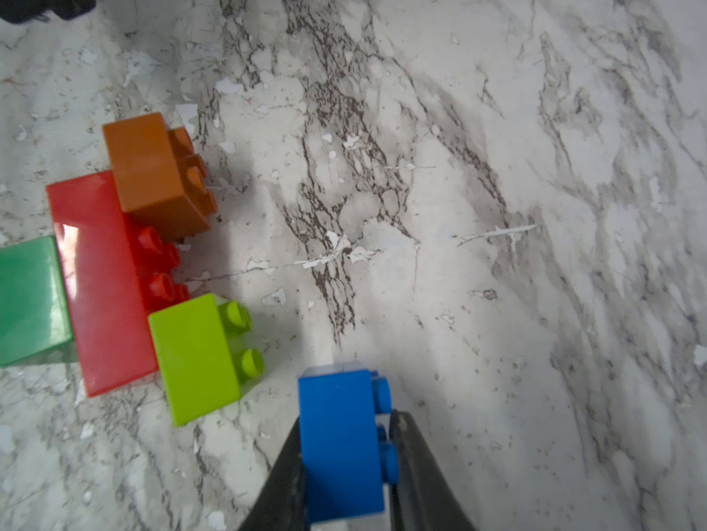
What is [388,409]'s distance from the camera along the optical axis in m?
0.083

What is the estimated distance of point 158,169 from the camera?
97 millimetres

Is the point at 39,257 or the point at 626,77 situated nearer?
the point at 39,257

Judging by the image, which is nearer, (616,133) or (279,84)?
(279,84)

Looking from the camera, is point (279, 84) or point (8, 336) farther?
point (279, 84)

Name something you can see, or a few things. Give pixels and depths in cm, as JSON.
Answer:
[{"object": "lime brick", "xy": [195, 358], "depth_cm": 8.6}, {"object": "blue brick", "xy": [339, 441], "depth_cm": 7.7}]

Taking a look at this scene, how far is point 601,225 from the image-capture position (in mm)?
163

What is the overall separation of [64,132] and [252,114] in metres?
0.080

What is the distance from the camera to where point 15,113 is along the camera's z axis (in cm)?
12.4

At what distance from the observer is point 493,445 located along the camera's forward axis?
126 mm

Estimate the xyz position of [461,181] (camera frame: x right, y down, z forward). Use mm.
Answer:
(56, -41, 155)

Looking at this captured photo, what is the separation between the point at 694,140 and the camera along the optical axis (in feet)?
0.627

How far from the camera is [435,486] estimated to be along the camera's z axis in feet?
0.221

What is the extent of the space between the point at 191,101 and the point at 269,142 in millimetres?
41

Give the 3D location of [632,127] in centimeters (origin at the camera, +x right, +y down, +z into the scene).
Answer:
(17.0, -7.8, 18.5)

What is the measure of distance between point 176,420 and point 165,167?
2.90 inches

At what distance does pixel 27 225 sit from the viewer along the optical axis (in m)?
0.115

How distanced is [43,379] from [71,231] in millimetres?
57
